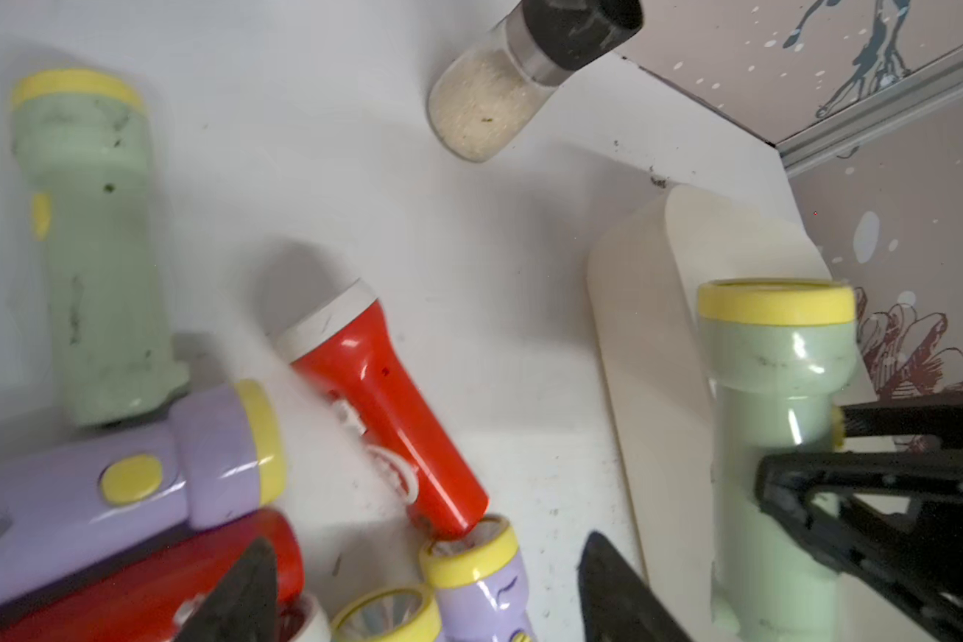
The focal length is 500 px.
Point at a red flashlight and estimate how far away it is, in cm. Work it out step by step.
Pixel: (337, 351)
Endpoints: (316, 310), (482, 516)
Size in the image = sqrt((482 - 316)^2 + (516 - 310)^2) = 265 px
Physical size: about 11.5 cm
Depth = focal length * physical size / size in the image = 500 * 11.5 / 265 = 21.7 cm
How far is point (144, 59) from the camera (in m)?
0.245
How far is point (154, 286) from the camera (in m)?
0.184
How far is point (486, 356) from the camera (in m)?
0.301
